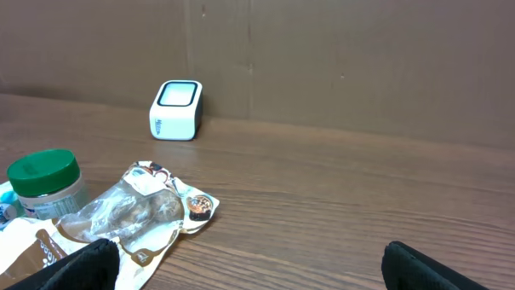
Which object has less sideways clearance from the picture's right border, the packet at pixel x=151, y=208 or the round green lid?
The packet
To tow the round green lid closer to the centre of the photo, which side of it should the rope be tied to, right or left?
Right
